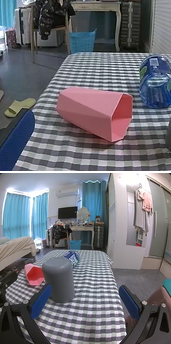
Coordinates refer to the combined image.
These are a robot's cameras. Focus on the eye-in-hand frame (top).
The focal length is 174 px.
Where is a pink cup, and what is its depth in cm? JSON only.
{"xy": [95, 113], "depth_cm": 19.8}
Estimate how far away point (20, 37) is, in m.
2.60
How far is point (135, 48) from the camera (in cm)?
255.8
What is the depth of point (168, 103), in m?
0.28
